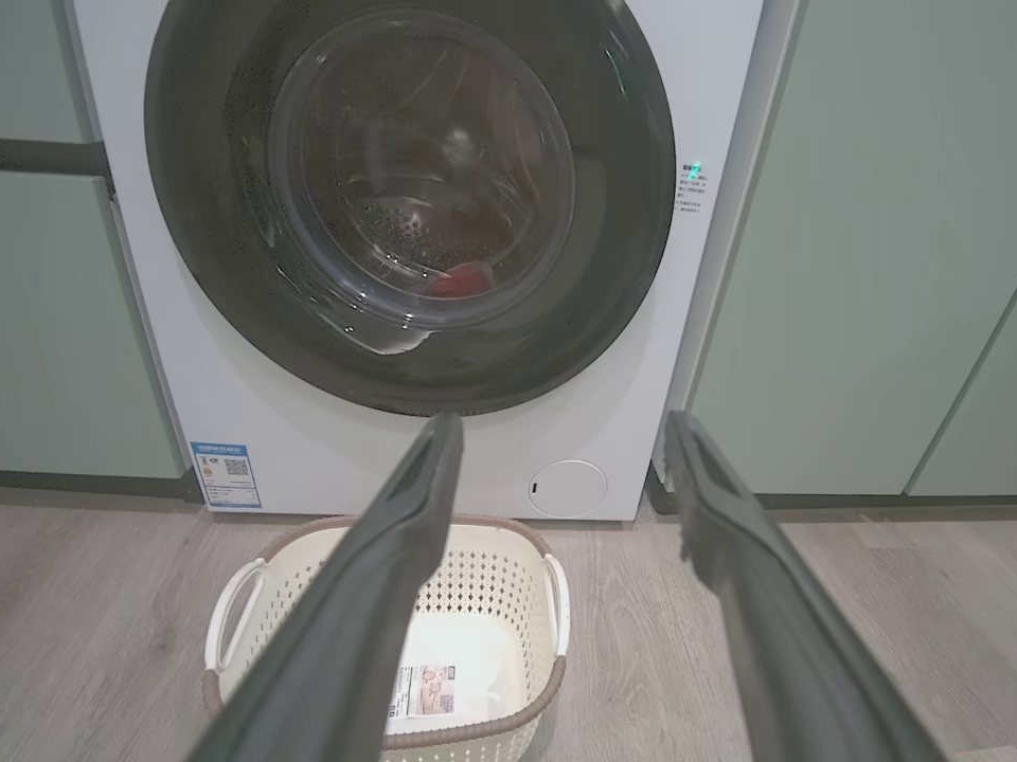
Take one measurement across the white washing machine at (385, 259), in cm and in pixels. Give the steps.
True size ≈ 61.4 cm
Edges: (130, 259), (699, 259)
Apparent size = 699 - 130 = 569 px
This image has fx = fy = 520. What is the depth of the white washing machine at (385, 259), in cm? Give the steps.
Depth = focal length · true size / apparent size = 520 · 61.4 / 569 = 56.1 cm
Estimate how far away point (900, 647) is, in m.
0.699
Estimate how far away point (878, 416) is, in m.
0.771
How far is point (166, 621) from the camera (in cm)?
60.4
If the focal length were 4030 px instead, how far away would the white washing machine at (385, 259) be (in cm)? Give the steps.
Depth = focal length · true size / apparent size = 4030 · 61.4 / 569 = 434.9 cm
